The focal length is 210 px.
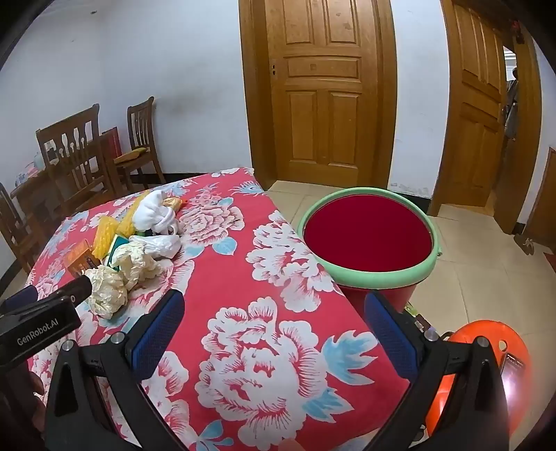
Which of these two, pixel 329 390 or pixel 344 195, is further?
pixel 344 195

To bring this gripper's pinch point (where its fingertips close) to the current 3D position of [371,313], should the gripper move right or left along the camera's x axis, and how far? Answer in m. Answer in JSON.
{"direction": "right", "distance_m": 0.049}

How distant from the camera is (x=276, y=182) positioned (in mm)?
1766

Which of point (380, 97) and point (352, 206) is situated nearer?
point (352, 206)

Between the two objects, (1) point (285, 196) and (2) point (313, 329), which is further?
(1) point (285, 196)

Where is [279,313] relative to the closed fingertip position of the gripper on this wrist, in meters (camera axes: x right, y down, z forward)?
(0.002, 0.042, 0.060)

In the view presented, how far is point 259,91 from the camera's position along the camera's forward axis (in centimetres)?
123.6

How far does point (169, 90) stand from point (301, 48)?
1116 millimetres

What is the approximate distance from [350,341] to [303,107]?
61.76 inches

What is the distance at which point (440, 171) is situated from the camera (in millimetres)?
1059

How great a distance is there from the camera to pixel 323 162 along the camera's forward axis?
5.155 ft

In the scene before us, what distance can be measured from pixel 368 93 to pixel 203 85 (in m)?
1.199

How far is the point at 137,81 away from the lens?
4.398ft

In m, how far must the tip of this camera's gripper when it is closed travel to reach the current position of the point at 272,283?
0.093

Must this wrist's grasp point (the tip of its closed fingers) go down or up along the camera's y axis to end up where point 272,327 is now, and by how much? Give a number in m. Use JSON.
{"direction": "down", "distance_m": 0.050}

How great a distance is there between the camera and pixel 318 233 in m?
0.422

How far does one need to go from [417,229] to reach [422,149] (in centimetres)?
108.8

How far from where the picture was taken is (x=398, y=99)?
935 millimetres

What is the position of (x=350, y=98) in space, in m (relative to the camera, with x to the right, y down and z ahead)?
(0.513, -0.912, 1.213)

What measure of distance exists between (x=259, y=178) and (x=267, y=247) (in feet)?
4.605

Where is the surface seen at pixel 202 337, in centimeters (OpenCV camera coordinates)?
(-6.7, 9.7, 16.9)

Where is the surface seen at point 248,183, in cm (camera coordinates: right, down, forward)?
(-5.7, -9.8, 43.8)

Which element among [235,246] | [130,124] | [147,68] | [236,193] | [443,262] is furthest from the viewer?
[130,124]

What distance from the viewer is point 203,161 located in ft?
5.547

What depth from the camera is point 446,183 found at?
1.078 meters

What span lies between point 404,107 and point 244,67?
1.054 meters

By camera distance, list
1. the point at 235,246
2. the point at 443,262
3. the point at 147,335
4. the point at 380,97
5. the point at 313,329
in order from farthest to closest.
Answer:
the point at 380,97 → the point at 443,262 → the point at 235,246 → the point at 313,329 → the point at 147,335
